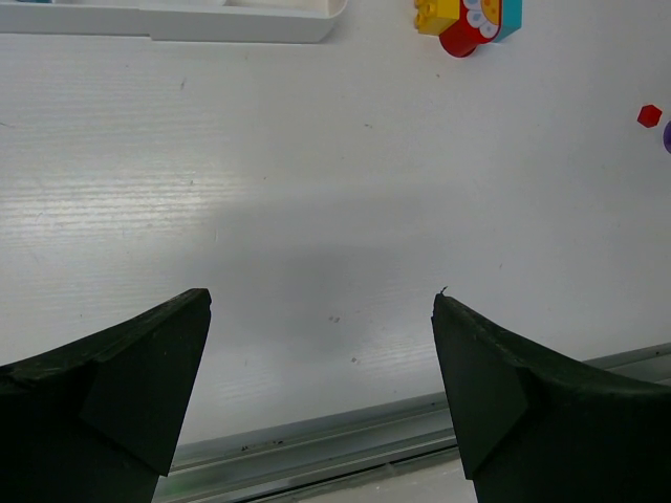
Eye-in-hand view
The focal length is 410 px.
Is the gripper to the left of the small red lego at 651,114 in the image?
Yes.
tcp to the small red lego at 651,114 along the approach axis, how far
11.2 inches.
